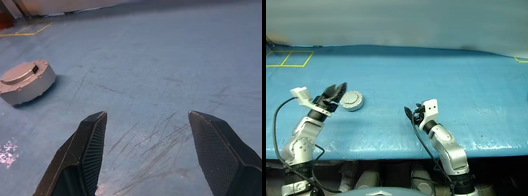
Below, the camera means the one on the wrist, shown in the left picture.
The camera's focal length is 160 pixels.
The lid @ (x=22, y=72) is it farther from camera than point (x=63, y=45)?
no

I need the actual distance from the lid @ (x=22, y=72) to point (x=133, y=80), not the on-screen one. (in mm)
About 185 mm.

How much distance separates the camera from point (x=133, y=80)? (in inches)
9.9 in or so.

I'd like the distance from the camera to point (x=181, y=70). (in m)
Point (x=181, y=70) sits about 0.241 m away.

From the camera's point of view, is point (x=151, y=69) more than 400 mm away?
no

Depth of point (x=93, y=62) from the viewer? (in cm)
Point (x=93, y=62) sits about 32.7 cm away.

